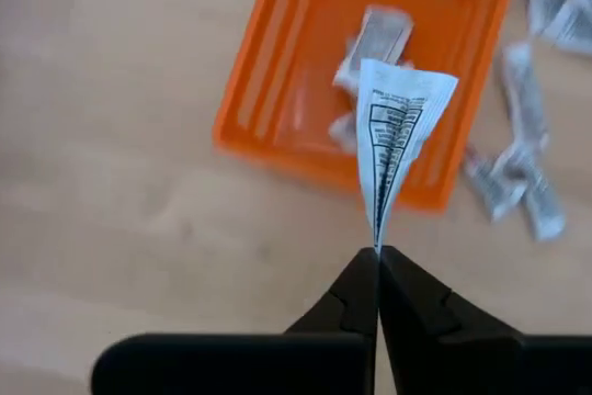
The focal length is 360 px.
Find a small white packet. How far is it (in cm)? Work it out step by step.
Location: (386, 31)
Edge pixels: (355, 42), (396, 61)
Span in pixels = sqrt((396 - 355)^2 + (61 - 42)^2) = 45 px
Real span ≈ 2.6 cm
Distance from the camera = focal length * real span / span in pixels = 360 * 2.6 / 45 = 20.8 cm
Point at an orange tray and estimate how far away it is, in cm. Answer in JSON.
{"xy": [284, 103], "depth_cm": 21.4}
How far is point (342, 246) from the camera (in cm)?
21.4
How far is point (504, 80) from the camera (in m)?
0.216
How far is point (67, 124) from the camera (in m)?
0.219
